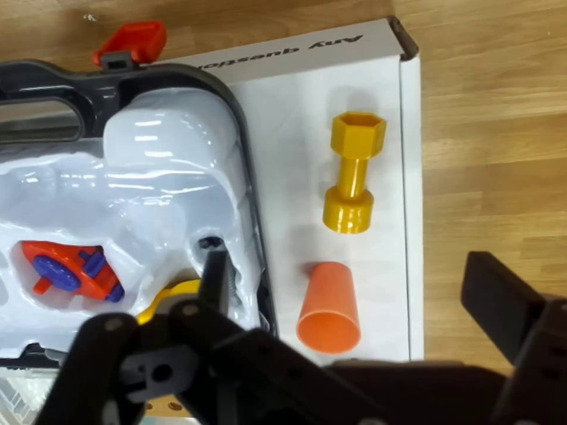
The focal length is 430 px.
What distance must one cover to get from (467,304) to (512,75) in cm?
26.2

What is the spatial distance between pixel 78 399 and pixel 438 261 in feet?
1.377

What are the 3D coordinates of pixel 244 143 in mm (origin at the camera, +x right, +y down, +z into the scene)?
(-21, -37, 232)

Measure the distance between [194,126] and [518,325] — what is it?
0.156 metres

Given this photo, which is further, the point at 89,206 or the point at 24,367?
the point at 24,367

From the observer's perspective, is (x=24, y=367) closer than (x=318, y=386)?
No

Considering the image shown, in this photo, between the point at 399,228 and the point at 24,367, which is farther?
the point at 24,367

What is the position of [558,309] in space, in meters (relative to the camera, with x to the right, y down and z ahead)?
(0.073, 0.026, 0.117)

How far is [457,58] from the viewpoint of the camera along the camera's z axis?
344 mm

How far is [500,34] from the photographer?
334mm

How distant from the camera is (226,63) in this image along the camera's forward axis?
305mm

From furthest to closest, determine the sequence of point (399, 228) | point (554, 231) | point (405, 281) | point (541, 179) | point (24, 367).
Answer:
point (554, 231)
point (541, 179)
point (24, 367)
point (405, 281)
point (399, 228)

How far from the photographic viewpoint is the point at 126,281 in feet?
0.993

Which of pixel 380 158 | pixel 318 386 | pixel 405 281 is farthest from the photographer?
pixel 405 281

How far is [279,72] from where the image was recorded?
0.251 meters

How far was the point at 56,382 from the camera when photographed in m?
0.087

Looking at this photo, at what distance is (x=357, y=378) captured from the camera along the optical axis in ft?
0.300

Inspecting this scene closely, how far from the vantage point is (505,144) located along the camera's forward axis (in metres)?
0.380

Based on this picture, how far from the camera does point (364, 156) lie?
0.240 m

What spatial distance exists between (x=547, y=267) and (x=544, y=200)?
88mm

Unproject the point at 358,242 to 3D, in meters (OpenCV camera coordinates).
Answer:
(0.052, 0.021, 0.303)

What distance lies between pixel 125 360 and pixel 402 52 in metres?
0.209

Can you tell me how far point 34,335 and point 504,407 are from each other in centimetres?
34.6
